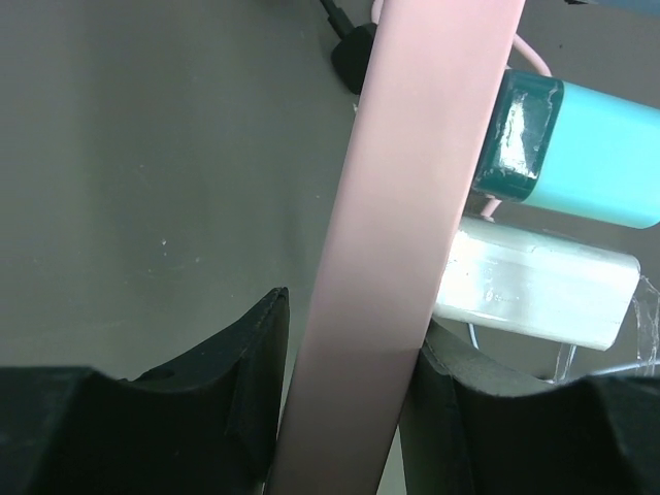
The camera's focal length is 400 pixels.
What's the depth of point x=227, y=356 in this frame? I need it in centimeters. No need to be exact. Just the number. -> 9
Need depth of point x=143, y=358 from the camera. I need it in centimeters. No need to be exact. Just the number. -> 23
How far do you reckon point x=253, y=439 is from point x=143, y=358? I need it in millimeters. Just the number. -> 160
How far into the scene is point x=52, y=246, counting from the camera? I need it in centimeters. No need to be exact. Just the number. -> 21
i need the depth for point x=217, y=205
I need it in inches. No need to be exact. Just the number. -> 10
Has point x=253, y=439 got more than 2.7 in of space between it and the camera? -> Yes.
